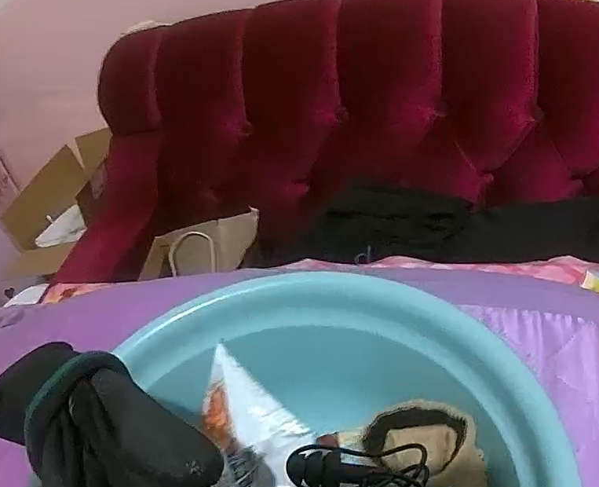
I need to know which is nearer the camera, the surface at (x=98, y=373) or the surface at (x=497, y=204).
Options: the surface at (x=98, y=373) | the surface at (x=497, y=204)
Answer: the surface at (x=98, y=373)
I need to know which is nearer the camera, the surface at (x=369, y=112) or the surface at (x=516, y=398).
Options: the surface at (x=369, y=112) | the surface at (x=516, y=398)
Answer: the surface at (x=516, y=398)
I need to know which is nearer the camera, the surface at (x=16, y=438) or the surface at (x=598, y=91).
Options: the surface at (x=598, y=91) | the surface at (x=16, y=438)
Answer: the surface at (x=16, y=438)
I'd like the distance from the camera to the surface at (x=403, y=10).
Options: 31.5 inches | 13.3 inches | 20.5 inches | 8.6 inches
Answer: 31.5 inches
